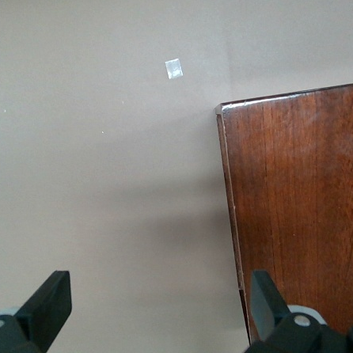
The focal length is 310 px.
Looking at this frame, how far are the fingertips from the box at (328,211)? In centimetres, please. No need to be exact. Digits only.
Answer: 24
